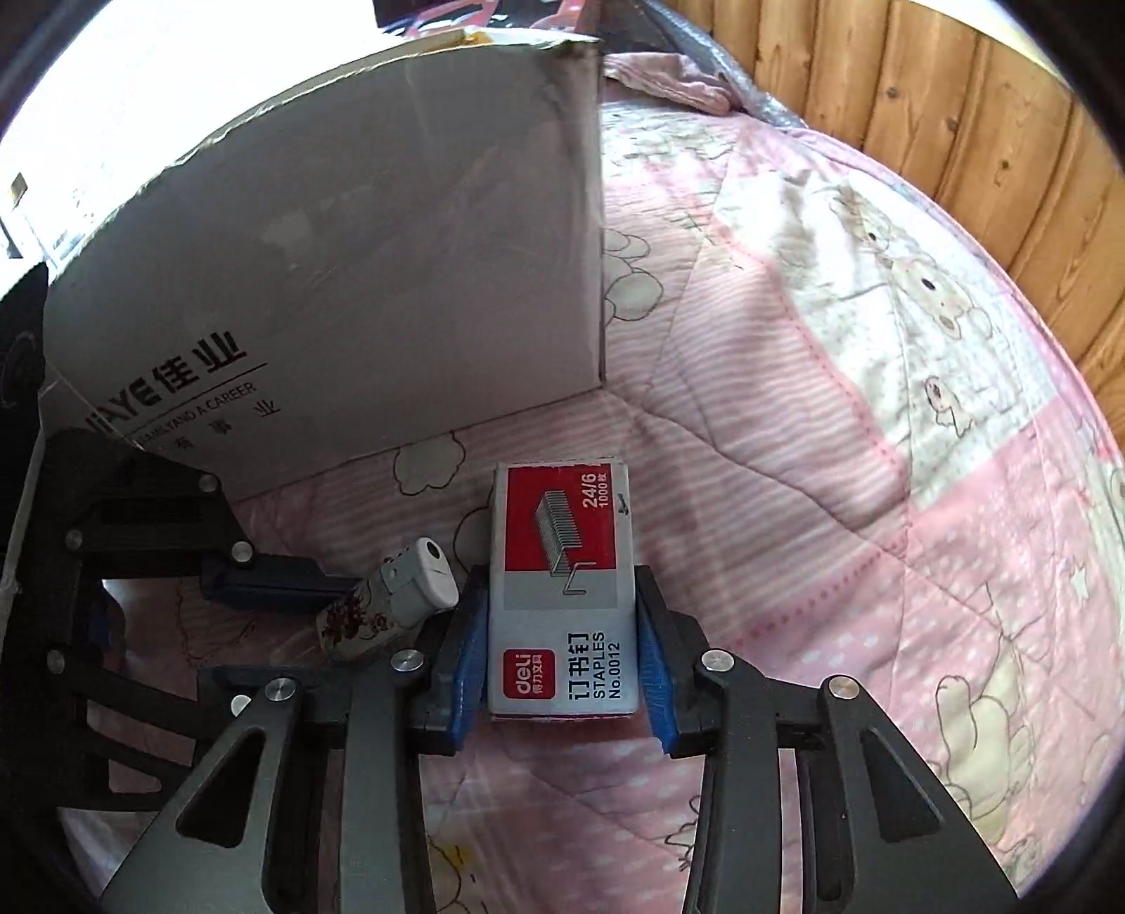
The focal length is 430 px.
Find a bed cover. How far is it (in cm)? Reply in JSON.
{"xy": [877, 471], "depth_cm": 13.1}
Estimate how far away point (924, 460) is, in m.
0.131
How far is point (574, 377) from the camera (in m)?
0.148
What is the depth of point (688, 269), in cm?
19.0
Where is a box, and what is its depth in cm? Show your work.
Pixel: (560, 588)
Endpoints: (490, 591), (634, 586)
Span in the image = √((634 - 490)² + (591 - 586)²) = 144 px
True span ≈ 3.7 cm
Depth = focal length · true span / span in the image = 430 · 3.7 / 144 = 11.0 cm
